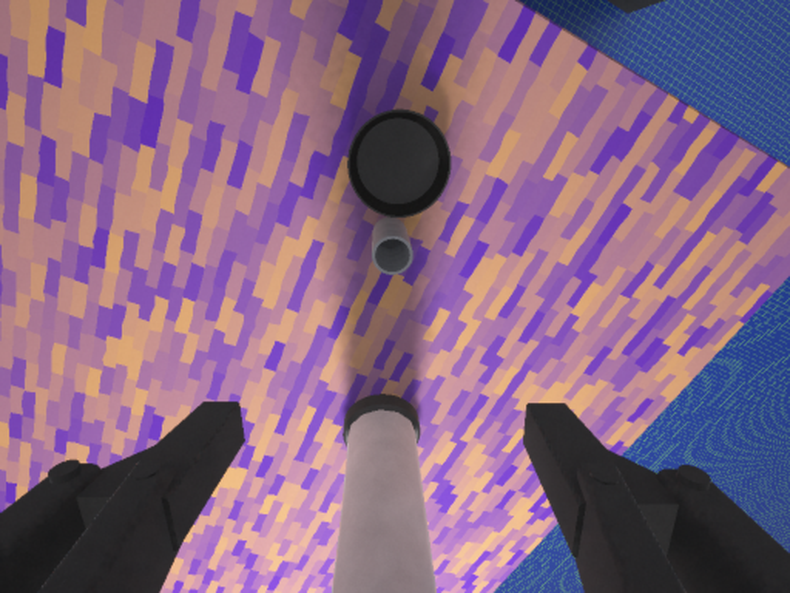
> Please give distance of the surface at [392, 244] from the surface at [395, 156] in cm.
8 cm
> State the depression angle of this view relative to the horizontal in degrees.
64 deg
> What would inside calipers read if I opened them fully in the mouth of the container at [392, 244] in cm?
3 cm
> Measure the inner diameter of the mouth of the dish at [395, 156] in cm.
8 cm
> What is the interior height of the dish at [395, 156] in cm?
2 cm
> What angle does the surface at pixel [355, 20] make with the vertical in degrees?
90 deg
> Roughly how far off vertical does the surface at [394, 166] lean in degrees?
90 deg
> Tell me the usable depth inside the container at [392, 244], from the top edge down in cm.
6 cm
